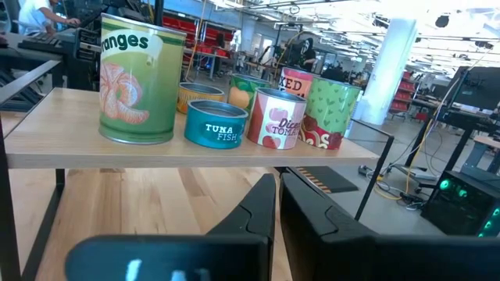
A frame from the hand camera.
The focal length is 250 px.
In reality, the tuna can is 6.5 centimetres wide.
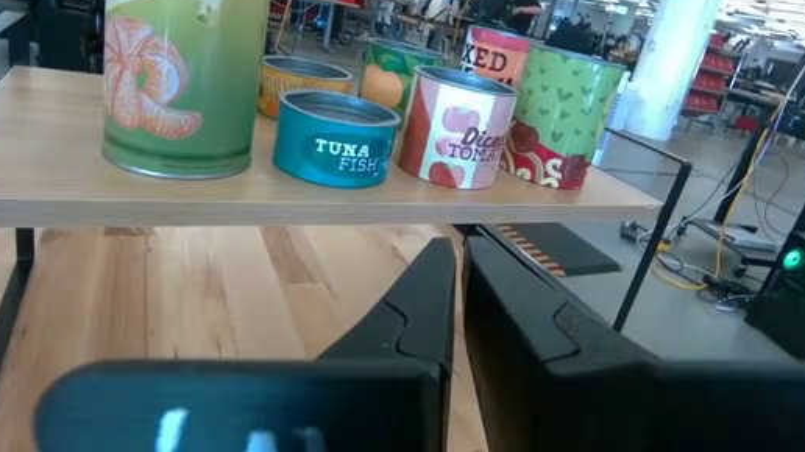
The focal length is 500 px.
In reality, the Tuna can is 6.6 centimetres wide.
